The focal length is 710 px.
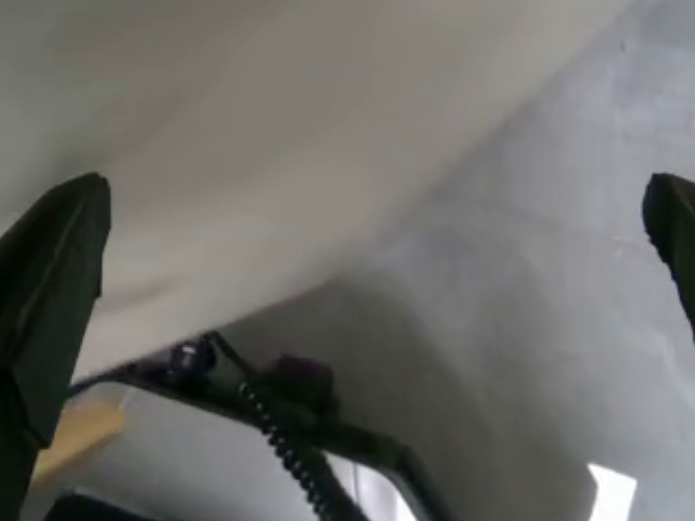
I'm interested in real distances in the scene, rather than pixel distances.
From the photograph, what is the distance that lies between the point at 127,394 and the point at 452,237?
34.7 cm

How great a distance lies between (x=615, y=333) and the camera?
0.688m

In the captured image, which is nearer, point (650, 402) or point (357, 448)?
point (357, 448)

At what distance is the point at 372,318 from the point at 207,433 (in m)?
0.258

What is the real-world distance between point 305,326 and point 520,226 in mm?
245

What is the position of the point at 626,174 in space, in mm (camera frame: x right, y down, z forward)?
(260, -81, 668)

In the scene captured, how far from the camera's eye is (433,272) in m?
0.724

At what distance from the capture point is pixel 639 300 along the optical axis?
68.0cm

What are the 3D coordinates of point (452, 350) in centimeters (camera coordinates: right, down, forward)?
(10.5, 9.0, 72.7)

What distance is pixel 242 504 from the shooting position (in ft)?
1.788

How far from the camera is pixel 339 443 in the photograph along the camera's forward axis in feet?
1.689

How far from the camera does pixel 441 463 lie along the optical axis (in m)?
0.738

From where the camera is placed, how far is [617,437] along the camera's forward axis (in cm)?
69.7

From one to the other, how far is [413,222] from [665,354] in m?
0.267

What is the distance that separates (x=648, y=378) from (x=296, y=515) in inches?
14.24

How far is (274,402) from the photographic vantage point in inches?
20.59

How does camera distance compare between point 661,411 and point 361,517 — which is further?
point 661,411

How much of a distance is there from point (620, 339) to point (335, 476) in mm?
330

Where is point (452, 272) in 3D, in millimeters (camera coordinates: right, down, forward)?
(104, 11, 720)

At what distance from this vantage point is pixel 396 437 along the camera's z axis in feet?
2.452

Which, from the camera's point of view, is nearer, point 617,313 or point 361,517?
point 361,517
